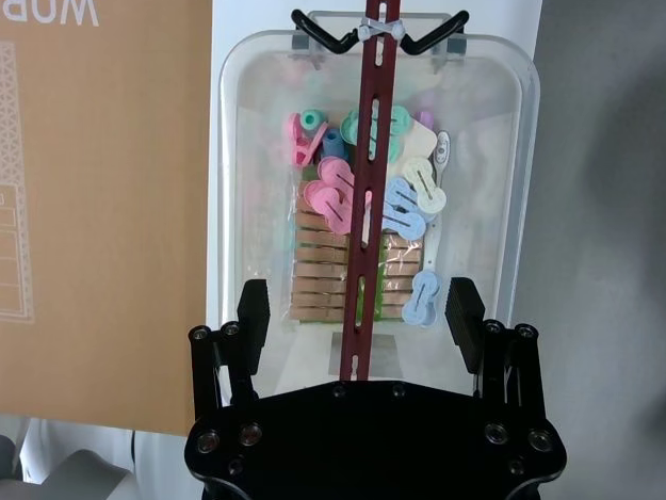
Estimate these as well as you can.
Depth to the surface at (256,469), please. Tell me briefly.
10.1 cm from the camera.
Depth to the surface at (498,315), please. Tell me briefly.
26.1 cm from the camera.
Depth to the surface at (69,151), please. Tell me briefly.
46.2 cm from the camera.
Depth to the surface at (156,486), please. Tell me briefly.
70.1 cm from the camera.
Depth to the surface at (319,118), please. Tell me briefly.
35.8 cm from the camera.
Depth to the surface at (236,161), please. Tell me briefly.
25.8 cm from the camera.
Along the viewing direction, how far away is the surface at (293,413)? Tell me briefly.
About 11.6 cm.
